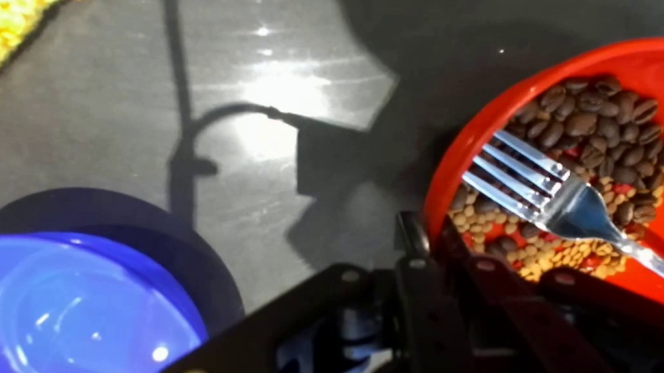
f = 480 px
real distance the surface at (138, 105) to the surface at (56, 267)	8.9 cm
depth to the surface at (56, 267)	22.8 cm
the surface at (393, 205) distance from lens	22.0 cm
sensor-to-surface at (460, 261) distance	13.3 cm
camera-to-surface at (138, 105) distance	20.8 cm
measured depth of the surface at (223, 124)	21.0 cm
